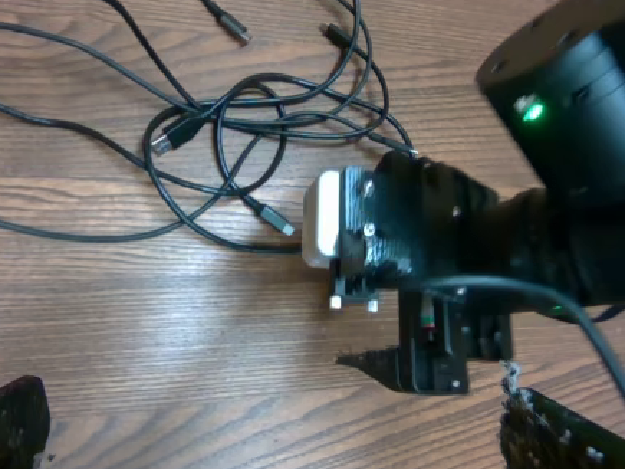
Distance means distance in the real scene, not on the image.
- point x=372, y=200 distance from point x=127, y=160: 0.202 m
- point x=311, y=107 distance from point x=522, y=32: 0.228 m
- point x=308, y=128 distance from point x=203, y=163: 0.093 m
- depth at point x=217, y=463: 0.315 m
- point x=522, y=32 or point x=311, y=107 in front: point x=522, y=32
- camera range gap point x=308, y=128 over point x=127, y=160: 0.055 m
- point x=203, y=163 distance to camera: 0.350 m
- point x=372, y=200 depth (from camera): 0.215 m
